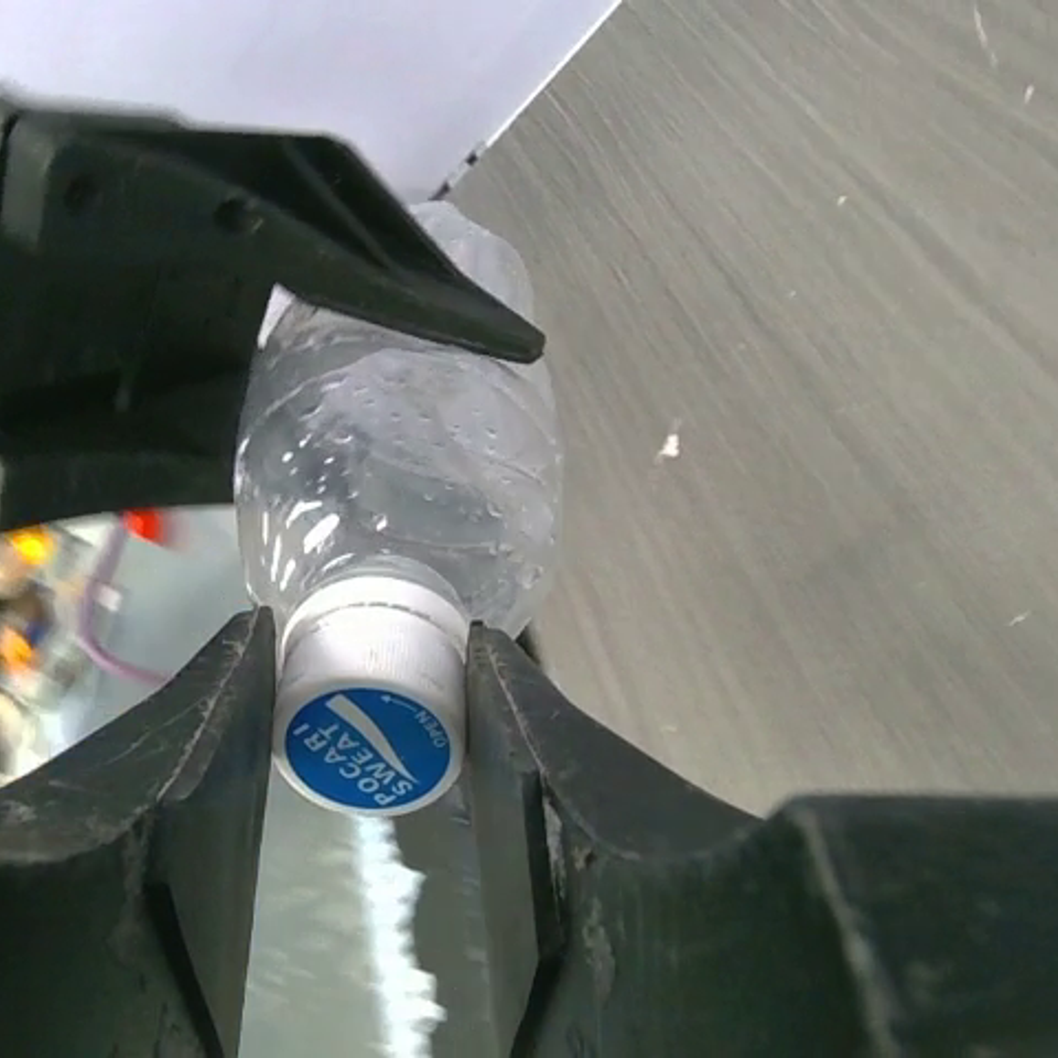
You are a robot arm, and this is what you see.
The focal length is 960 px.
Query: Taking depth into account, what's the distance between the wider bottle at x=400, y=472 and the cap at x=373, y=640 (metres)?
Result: 0.055 meters.
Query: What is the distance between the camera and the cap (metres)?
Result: 0.137 meters.
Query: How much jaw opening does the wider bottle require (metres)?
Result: 0.060 meters.
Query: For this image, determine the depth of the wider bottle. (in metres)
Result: 0.185 meters.
